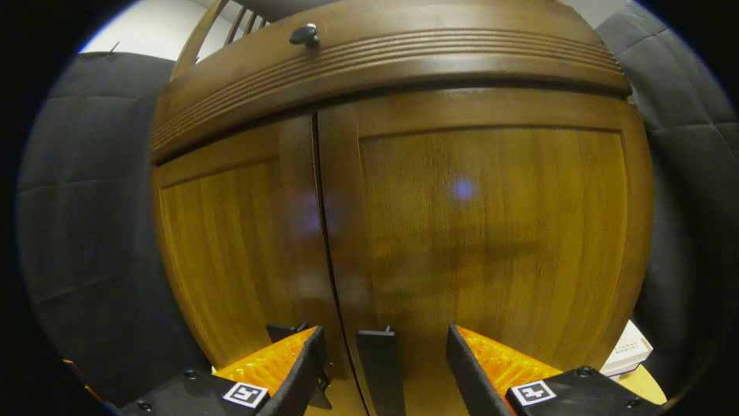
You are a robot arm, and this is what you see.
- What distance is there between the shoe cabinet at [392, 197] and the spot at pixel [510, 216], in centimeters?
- about 8.4 centimeters
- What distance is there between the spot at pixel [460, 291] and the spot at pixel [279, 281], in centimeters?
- about 15.4 centimeters
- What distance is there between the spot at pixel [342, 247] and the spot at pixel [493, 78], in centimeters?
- about 18.3 centimeters
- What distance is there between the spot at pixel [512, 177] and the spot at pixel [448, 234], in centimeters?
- about 6.3 centimeters
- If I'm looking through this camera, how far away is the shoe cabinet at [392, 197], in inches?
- about 6.7 inches
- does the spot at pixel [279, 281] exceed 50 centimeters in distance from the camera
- nope
